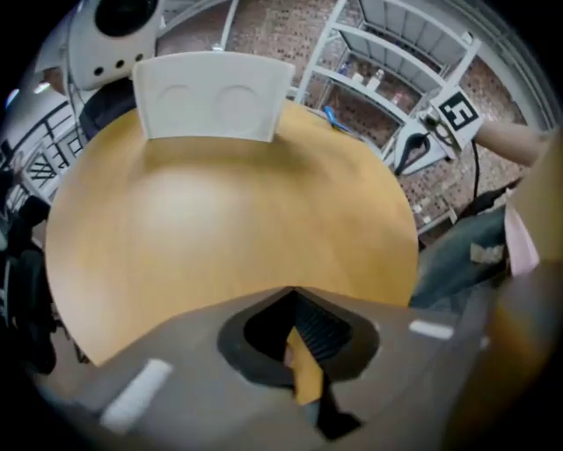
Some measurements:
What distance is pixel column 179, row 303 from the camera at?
0.085m.

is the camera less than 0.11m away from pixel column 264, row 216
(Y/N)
N.

